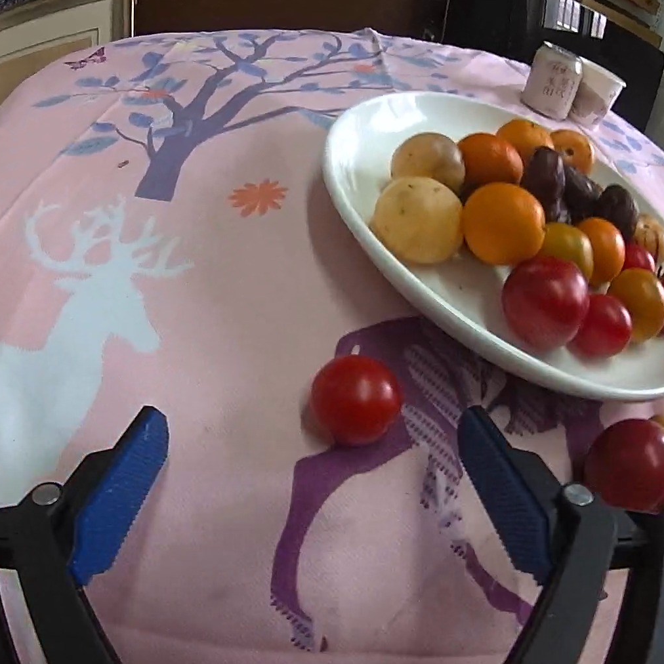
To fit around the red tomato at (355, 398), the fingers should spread 3 cm.
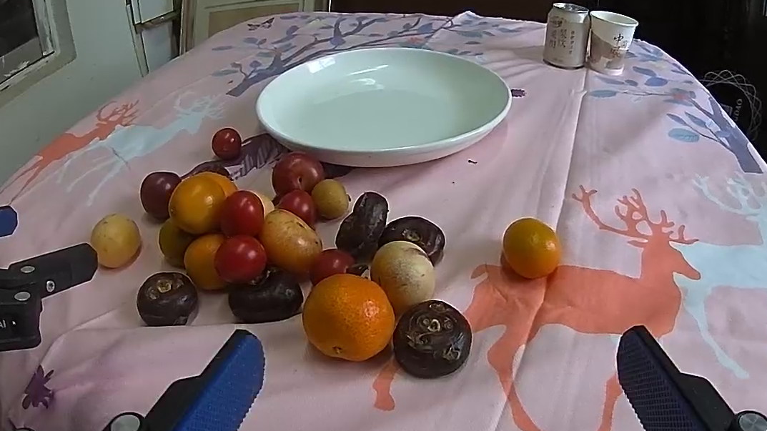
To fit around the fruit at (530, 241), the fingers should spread 4 cm.
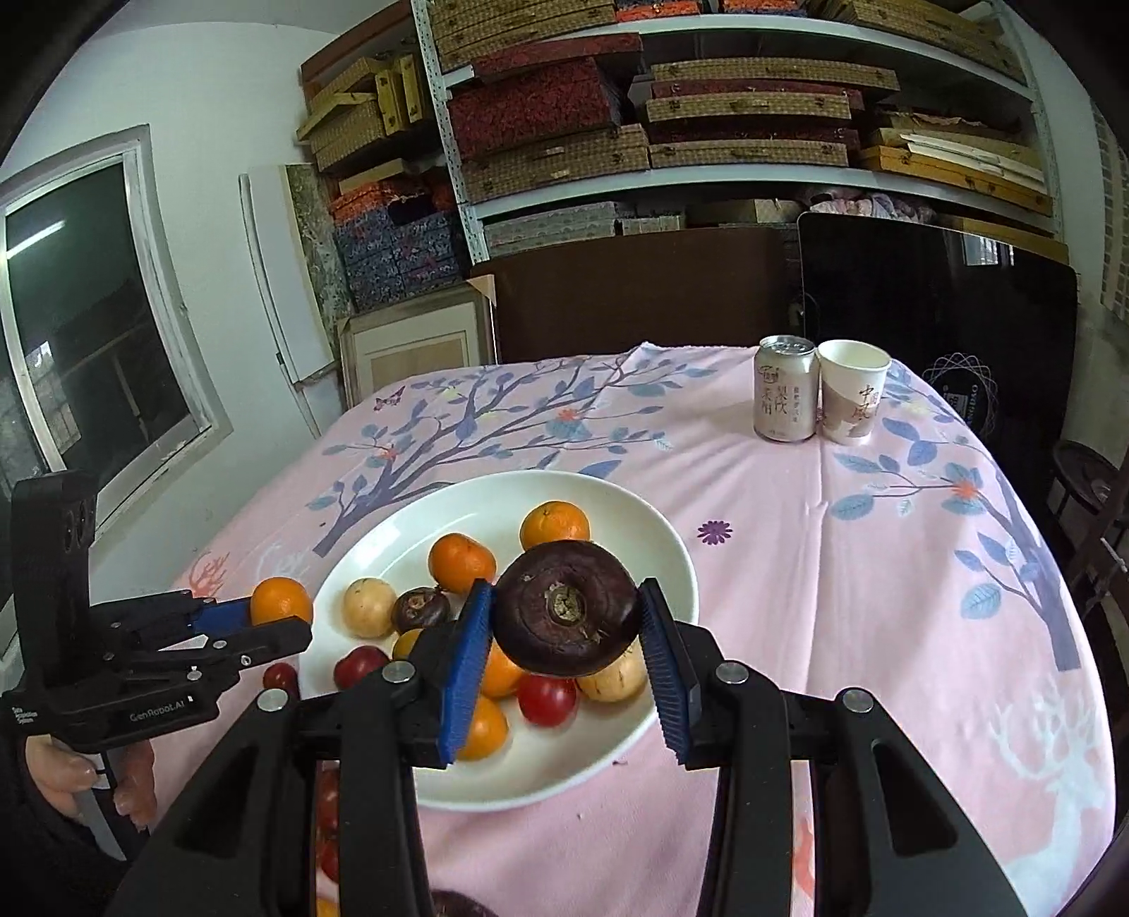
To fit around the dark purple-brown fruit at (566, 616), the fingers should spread 4 cm.
